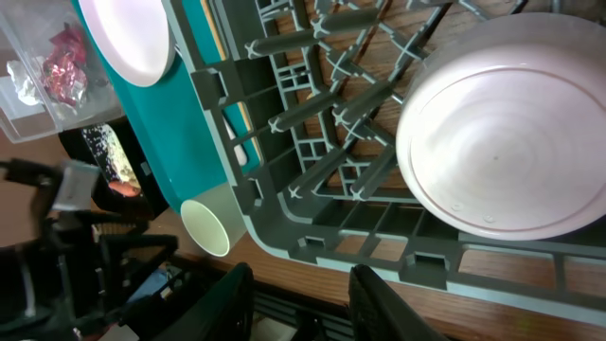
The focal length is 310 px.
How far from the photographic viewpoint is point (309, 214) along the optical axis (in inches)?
11.66

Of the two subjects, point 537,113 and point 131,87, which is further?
point 131,87

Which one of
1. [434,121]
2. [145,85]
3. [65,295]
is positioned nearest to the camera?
[434,121]

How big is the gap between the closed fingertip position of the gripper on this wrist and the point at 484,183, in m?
0.11

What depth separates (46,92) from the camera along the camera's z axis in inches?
20.51

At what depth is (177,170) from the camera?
50.1cm

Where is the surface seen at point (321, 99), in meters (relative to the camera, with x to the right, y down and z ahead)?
(0.017, -0.057, 0.254)

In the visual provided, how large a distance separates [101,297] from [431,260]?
0.925 feet

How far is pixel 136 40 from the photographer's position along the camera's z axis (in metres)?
0.41

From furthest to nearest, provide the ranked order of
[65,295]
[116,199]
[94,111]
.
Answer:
[116,199] > [94,111] > [65,295]

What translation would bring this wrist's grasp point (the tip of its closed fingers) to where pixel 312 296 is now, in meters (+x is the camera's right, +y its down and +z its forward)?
(0.018, 0.150, 0.350)

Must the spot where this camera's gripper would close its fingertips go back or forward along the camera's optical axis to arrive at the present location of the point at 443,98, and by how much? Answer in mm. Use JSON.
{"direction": "forward", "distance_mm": 49}

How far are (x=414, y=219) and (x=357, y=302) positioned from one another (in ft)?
0.60

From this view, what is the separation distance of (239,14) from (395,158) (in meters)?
0.17

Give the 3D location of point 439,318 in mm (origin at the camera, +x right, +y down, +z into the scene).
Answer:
(149, 160, 327)

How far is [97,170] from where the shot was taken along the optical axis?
11.74 inches

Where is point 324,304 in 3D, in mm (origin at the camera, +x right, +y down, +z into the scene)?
(34, 192, 434)

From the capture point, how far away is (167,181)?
0.53m

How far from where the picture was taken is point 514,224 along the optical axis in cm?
14.7

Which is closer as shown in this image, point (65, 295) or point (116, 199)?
point (65, 295)

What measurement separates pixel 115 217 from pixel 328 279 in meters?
0.27

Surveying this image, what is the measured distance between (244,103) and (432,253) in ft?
0.61

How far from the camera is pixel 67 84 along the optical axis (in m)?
0.52

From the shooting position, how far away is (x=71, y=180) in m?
0.28

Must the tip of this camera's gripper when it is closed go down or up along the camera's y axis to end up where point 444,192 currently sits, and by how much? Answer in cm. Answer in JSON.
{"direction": "up", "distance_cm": 2.3}

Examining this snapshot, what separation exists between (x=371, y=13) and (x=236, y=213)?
0.782ft

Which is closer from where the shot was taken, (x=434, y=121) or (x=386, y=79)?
(x=434, y=121)
